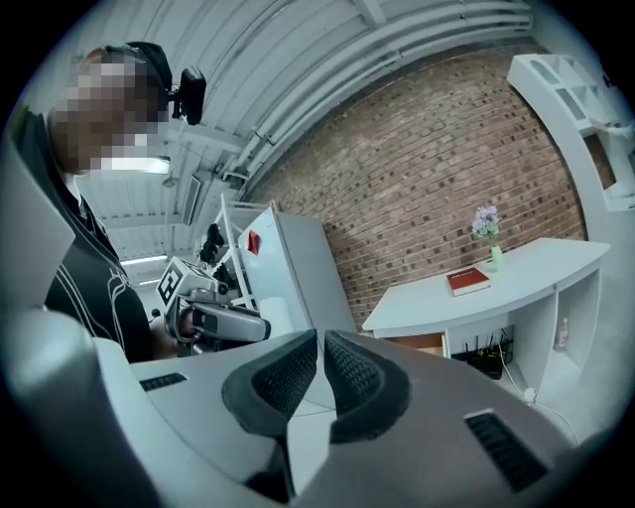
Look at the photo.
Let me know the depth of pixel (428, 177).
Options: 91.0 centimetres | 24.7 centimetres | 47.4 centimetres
91.0 centimetres

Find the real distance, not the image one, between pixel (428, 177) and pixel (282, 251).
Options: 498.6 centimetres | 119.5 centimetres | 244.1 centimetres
119.5 centimetres

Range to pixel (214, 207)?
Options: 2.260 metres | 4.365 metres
2.260 metres

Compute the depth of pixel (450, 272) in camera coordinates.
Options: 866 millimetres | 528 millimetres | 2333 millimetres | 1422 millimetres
866 millimetres

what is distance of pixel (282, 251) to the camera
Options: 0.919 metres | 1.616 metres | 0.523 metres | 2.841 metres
0.919 metres

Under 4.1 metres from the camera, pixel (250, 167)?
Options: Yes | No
Yes

